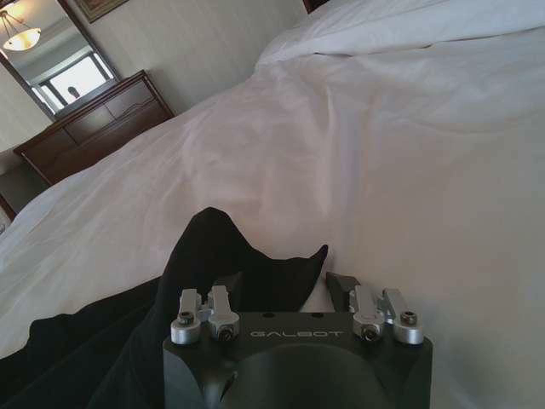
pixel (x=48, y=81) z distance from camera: 2.77 meters
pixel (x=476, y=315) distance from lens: 0.14 meters
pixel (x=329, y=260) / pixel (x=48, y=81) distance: 3.35 meters
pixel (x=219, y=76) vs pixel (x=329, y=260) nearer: Pixel (x=329, y=260)
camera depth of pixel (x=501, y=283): 0.14 meters
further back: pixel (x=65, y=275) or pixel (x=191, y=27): Pixel (x=191, y=27)
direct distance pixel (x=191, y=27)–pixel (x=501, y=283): 3.32 meters
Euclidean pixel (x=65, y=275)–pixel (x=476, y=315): 0.45 meters
